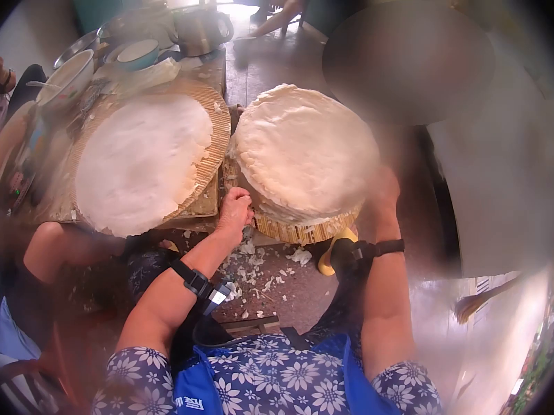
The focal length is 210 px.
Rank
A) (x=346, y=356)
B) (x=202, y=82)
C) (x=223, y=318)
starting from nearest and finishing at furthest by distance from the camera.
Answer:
(x=346, y=356) → (x=202, y=82) → (x=223, y=318)

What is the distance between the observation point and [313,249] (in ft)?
2.81

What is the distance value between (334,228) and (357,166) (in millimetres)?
194

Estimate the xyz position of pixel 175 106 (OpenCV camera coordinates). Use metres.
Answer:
(-0.233, -0.235, 0.412)

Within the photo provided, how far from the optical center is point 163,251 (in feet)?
2.40

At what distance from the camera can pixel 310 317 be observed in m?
0.76

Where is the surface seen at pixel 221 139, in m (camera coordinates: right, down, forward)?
(-0.111, -0.137, 0.403)

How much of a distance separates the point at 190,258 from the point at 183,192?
0.12 meters

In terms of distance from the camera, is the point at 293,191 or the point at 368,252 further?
the point at 293,191

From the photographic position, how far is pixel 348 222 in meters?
0.61

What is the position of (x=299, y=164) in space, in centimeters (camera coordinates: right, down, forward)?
(5.1, -9.9, 47.9)

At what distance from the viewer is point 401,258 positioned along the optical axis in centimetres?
33.9

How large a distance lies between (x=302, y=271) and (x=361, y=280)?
0.45 meters

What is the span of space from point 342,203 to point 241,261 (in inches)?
19.38

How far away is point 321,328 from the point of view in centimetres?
40.7

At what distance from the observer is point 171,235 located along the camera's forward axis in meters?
0.76

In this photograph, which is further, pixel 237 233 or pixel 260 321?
pixel 260 321

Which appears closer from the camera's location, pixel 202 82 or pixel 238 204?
pixel 238 204

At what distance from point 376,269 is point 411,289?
2.515 ft

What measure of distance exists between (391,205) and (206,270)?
37.3 centimetres

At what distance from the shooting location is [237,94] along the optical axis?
1.04 m

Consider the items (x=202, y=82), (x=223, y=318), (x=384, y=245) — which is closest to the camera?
(x=384, y=245)

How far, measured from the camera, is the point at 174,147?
377 mm
